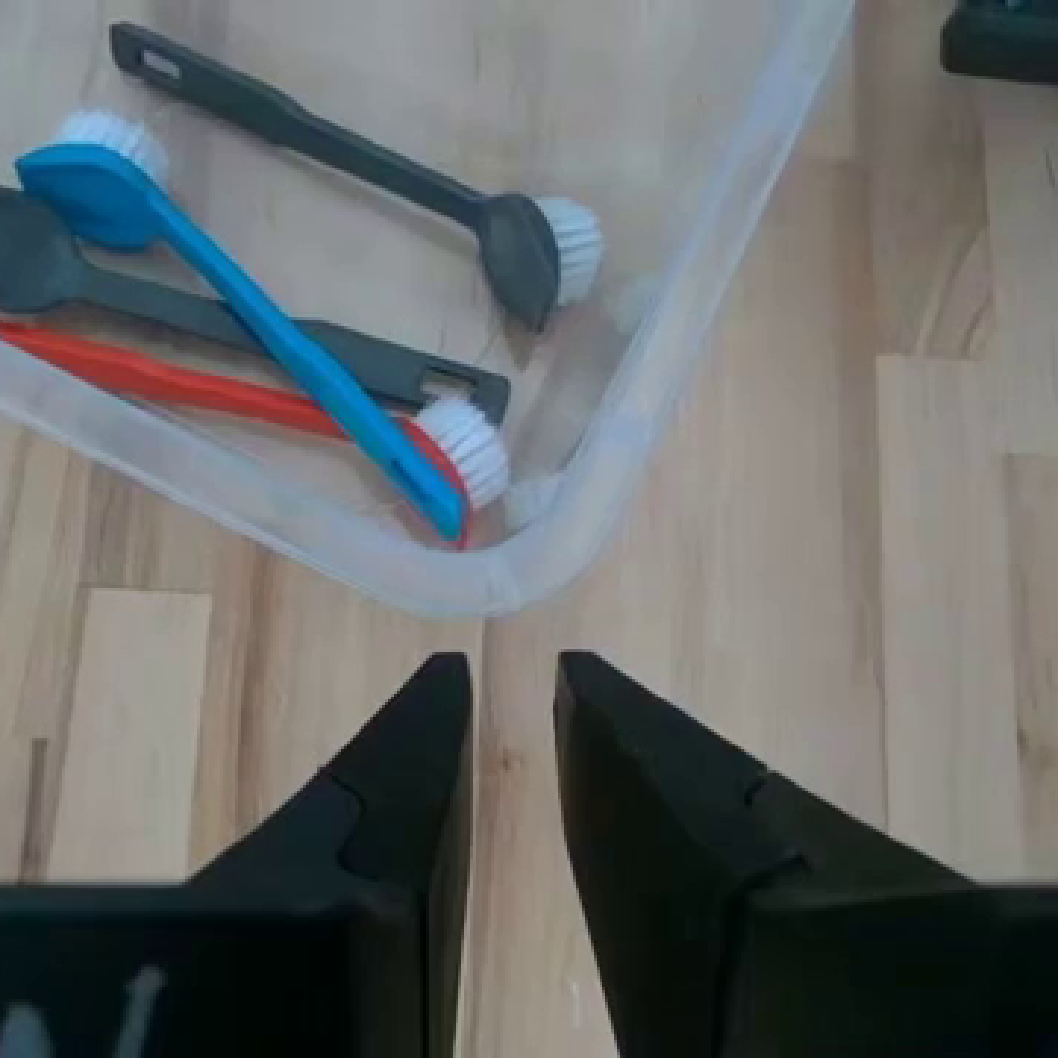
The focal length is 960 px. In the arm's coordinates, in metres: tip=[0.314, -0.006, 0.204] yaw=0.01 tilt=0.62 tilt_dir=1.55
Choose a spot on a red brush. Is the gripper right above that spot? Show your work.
Red brush: pixel (236, 404)
Going straight down, the gripper lands at: (455, 769)
Gap right in the image ~ -0.073 m
Gap up in the image ~ 0.119 m
Image right, in the arm's axes = (cos(yaw), sin(yaw)) = (cos(0.01), sin(0.01)) = (1.000, 0.010)
Image up, in the arm's axes = (-sin(yaw), cos(yaw)) = (-0.010, 1.000)
Move = gap right * image right + gap up * image up = -0.073 * (1.000, 0.010) + 0.119 * (-0.010, 1.000) = (-0.074, 0.118) m
Goal = tip + move = (0.314, -0.006) + (-0.074, 0.118) = (0.240, 0.112) m
Length of the move = sqrt((-0.074)**2 + 0.118**2) = 0.139 m
Lined up (within 0.02 m)? 0.139 >= 0.02, so no
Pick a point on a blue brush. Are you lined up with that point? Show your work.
Blue brush: pixel (257, 324)
Going straight down, the gripper lands at: (455, 769)
Gap right in the image ~ -0.065 m
Gap up in the image ~ 0.140 m
Image right, in the arm's axes = (cos(yaw), sin(yaw)) = (cos(0.01), sin(0.01)) = (1.000, 0.010)
Image up, in the arm's axes = (-sin(yaw), cos(yaw)) = (-0.010, 1.000)
Move = gap right * image right + gap up * image up = -0.065 * (1.000, 0.010) + 0.140 * (-0.010, 1.000) = (-0.066, 0.139) m
Goal = tip + move = (0.314, -0.006) + (-0.066, 0.139) = (0.248, 0.133) m
Length of the move = sqrt((-0.066)**2 + 0.139**2) = 0.154 m
Lined up (within 0.02 m)? 0.154 >= 0.02, so no
